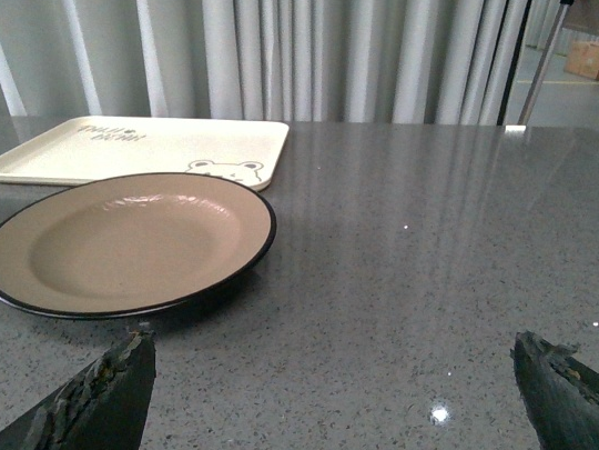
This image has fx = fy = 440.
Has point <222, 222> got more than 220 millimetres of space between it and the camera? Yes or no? Yes
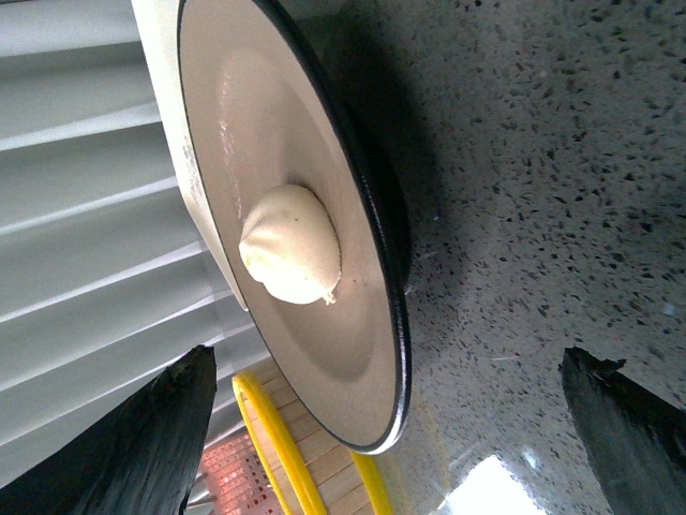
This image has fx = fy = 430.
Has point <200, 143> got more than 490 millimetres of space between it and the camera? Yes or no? No
